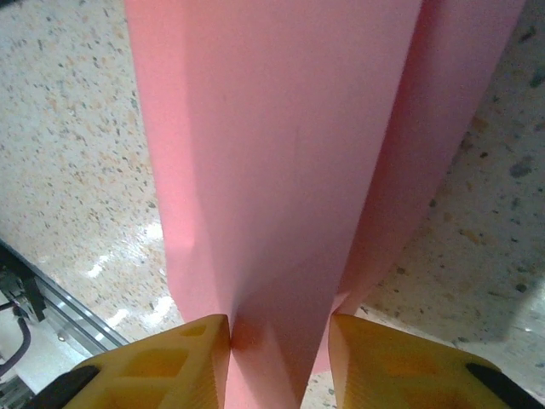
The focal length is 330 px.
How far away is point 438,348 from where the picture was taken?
70mm

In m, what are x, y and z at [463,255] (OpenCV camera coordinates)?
(0.044, 0.011, 0.076)

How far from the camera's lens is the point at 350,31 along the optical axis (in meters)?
0.063

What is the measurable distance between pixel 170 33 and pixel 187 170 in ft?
0.134

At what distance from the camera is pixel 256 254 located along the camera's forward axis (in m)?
0.098

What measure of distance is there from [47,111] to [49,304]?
23.2 cm

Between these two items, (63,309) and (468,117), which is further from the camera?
(63,309)

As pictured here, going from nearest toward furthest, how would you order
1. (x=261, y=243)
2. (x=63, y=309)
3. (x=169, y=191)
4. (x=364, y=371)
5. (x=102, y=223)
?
1. (x=364, y=371)
2. (x=261, y=243)
3. (x=169, y=191)
4. (x=102, y=223)
5. (x=63, y=309)

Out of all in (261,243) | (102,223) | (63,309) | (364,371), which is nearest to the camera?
(364,371)

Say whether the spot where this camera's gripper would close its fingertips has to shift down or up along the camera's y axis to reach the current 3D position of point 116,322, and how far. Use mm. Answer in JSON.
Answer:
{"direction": "down", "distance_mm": 44}

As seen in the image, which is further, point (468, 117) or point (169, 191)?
point (169, 191)

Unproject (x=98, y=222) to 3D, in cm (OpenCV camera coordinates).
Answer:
(-9.2, 0.8, 17.4)

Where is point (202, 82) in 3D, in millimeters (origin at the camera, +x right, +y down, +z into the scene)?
(-20, -34, 91)

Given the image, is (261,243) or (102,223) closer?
(261,243)

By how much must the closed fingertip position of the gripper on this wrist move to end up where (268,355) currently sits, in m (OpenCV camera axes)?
(-0.003, 0.011, 0.009)

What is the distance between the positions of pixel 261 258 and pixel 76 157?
0.115 metres

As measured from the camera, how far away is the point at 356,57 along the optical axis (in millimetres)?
64

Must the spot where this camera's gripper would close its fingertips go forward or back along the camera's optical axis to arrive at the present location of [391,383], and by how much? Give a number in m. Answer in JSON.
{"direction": "back", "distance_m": 0.035}

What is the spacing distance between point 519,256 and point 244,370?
3.41 inches

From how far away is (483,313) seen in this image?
0.262ft

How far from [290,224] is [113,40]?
0.278 ft

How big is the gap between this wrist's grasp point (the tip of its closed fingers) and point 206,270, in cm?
4.4

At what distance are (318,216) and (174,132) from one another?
5.6cm

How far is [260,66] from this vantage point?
7.7 centimetres

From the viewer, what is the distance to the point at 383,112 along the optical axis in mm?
65

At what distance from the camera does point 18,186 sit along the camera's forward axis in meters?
0.217

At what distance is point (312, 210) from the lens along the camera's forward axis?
0.082m
